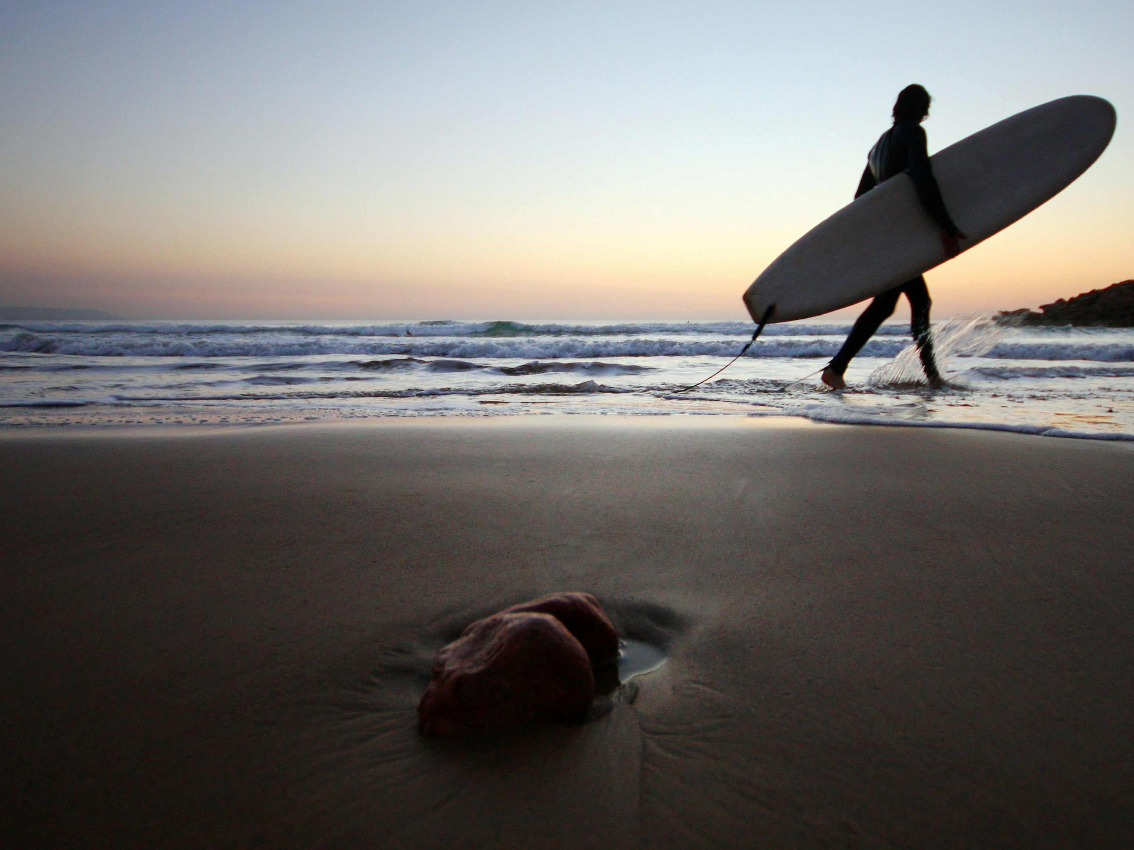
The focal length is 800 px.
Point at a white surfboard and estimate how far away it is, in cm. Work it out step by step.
Position in the image: (910, 231)
Opposite edges: (750, 312), (1113, 110)
Size in the image = sqrt((1113 - 750)**2 + (312 - 110)**2) = 415 px
Actual size ~ 229.6 cm
Depth = focal length * actual size / size in the image = 800 * 229.6 / 415 = 442.6 cm
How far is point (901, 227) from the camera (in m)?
4.37
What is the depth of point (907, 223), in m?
4.38
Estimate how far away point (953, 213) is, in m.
4.41
